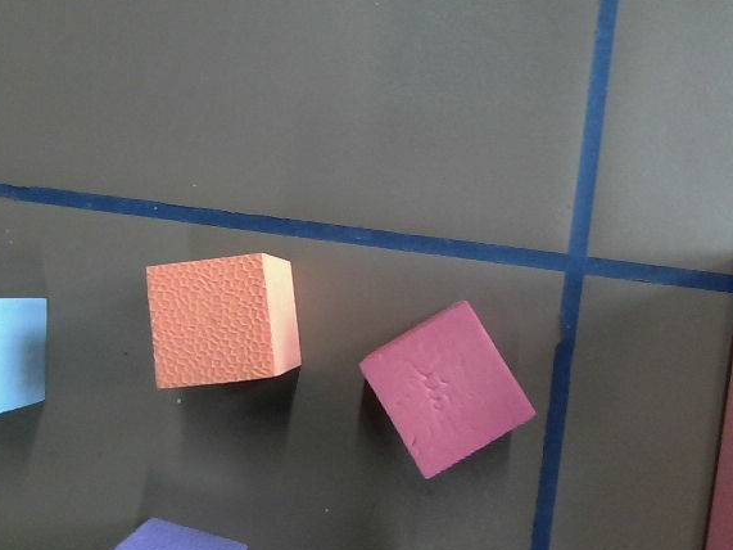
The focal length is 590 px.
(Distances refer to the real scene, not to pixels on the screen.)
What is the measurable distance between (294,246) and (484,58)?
0.499ft

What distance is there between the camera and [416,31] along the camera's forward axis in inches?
13.52

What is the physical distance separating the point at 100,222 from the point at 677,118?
336mm

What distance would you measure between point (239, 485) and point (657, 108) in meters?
0.316

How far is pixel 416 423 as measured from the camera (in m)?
0.277

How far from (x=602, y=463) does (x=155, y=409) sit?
25.4 centimetres

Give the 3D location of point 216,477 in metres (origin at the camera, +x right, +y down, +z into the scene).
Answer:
(-0.087, 0.117, 0.342)

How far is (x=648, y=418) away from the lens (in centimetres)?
32.4

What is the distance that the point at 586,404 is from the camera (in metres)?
0.327

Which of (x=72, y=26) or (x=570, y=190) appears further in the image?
(x=72, y=26)

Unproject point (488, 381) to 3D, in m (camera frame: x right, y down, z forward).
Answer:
(0.056, 0.049, 0.275)

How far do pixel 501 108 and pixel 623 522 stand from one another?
0.776 feet

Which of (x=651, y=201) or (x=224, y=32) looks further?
(x=224, y=32)

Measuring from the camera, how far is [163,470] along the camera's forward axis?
34.5 cm

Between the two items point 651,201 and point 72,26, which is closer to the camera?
point 651,201

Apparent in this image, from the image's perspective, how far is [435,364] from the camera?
0.278 m

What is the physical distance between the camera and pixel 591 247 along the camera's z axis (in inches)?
12.98

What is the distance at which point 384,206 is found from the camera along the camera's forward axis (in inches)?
13.40

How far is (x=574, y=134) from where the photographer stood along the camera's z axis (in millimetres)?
333

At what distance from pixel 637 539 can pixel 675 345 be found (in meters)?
0.106

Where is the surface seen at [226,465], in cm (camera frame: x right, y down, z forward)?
(-8.1, 11.0, 34.2)
